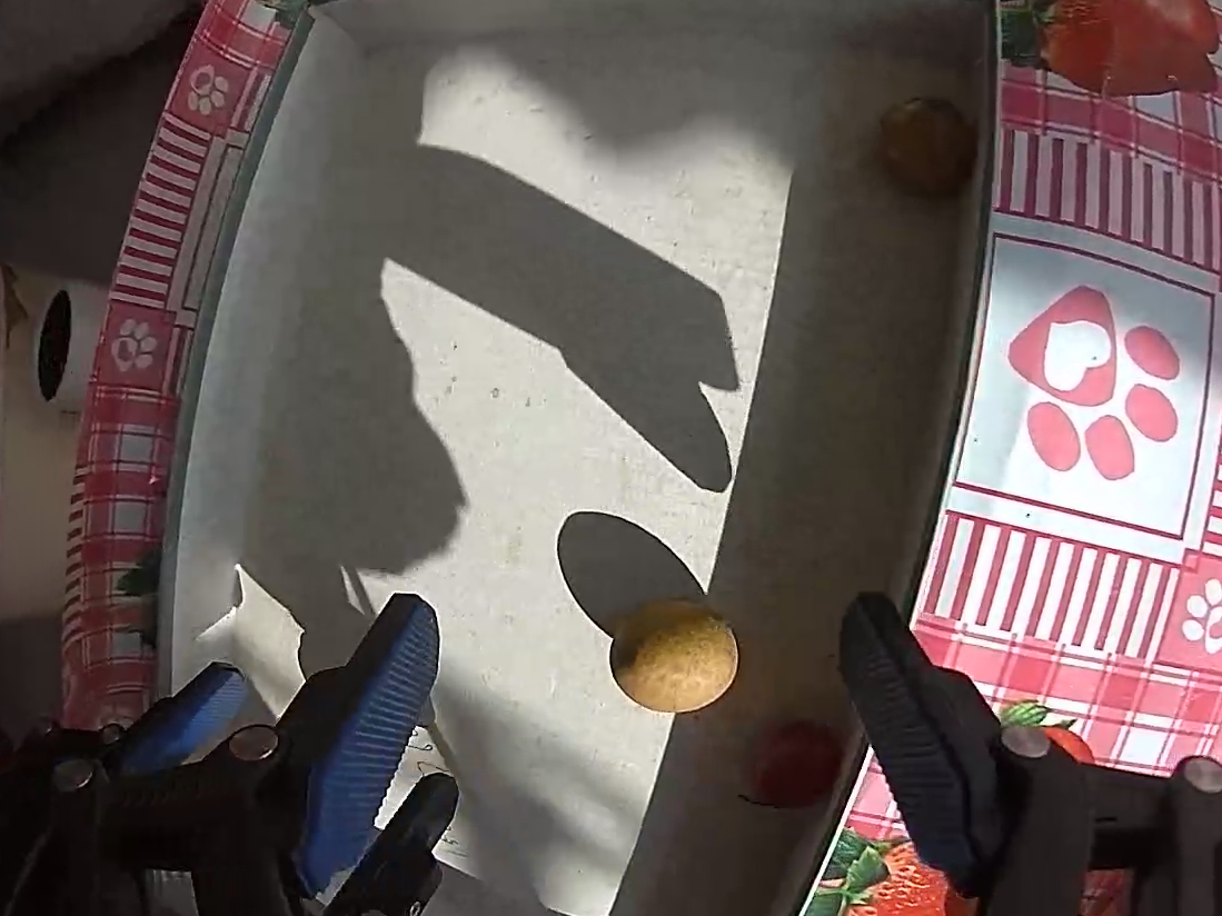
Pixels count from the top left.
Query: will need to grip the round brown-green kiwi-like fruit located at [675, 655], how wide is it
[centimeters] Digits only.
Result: 2.8
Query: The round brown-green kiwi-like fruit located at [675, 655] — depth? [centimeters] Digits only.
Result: 14.1
